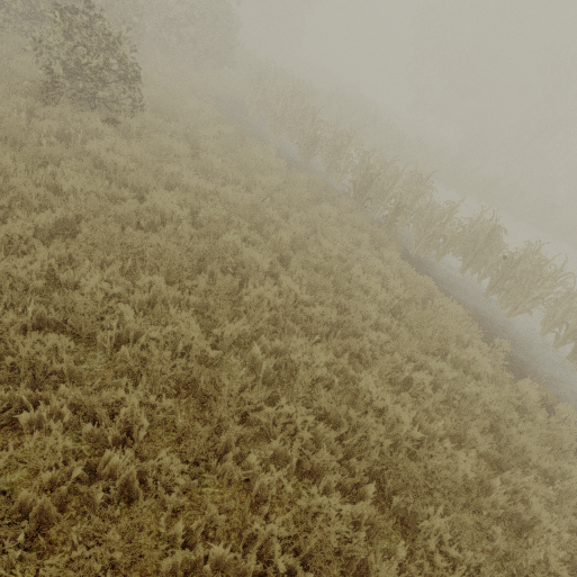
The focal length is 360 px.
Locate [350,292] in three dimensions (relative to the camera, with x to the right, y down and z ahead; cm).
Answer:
(126, 10, 713)

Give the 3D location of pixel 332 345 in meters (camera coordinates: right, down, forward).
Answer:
(0.72, 0.92, 5.67)

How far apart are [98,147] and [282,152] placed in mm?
8119

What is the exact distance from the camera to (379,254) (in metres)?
9.28

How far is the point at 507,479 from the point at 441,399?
1359 millimetres

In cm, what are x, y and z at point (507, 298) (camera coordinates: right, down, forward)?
(622, 29, 970)

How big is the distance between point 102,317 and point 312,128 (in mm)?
11366

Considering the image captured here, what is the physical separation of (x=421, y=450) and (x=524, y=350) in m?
5.82

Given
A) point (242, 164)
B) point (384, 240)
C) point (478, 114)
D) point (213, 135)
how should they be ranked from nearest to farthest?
point (384, 240), point (242, 164), point (213, 135), point (478, 114)

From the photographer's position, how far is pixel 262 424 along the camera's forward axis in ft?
14.0

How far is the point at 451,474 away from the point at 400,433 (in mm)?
735

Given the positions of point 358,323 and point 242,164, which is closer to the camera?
point 358,323

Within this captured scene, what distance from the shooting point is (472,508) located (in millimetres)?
4147

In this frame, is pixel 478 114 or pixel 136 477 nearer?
pixel 136 477

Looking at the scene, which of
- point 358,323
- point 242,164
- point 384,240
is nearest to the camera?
point 358,323

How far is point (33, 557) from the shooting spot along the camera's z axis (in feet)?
8.80

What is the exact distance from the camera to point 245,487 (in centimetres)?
373

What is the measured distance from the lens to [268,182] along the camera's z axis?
31.4 ft

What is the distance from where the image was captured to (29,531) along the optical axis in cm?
285

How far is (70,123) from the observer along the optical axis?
8325mm

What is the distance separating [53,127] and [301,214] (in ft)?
17.9

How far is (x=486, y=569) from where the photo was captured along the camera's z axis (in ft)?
11.2

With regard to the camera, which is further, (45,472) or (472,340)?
(472,340)
